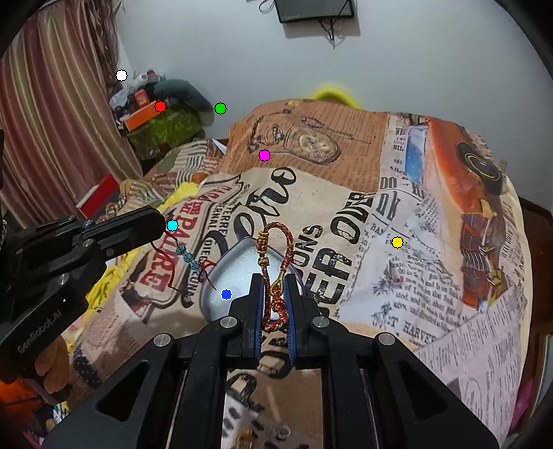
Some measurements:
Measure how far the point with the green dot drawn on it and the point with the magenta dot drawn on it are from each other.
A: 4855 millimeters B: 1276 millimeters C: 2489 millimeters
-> B
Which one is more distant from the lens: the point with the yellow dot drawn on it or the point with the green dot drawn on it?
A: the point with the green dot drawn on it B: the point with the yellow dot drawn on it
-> A
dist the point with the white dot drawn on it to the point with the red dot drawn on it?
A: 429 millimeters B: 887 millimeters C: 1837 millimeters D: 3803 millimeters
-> B
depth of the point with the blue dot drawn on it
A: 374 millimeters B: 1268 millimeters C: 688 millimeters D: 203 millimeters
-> D
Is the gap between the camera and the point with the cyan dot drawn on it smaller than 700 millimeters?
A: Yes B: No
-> A
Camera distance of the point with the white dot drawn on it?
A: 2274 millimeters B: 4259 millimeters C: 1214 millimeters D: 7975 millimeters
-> C
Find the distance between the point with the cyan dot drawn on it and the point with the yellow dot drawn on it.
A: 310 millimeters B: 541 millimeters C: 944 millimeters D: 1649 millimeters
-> A
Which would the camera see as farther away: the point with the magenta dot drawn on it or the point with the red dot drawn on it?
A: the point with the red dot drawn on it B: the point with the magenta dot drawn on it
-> A
